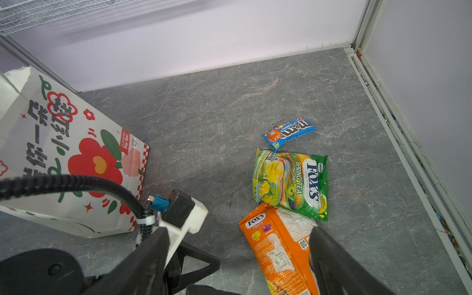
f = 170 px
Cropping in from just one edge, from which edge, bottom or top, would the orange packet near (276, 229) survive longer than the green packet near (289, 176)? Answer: top
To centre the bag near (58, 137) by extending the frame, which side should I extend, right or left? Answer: left
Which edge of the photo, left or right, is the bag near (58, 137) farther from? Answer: right
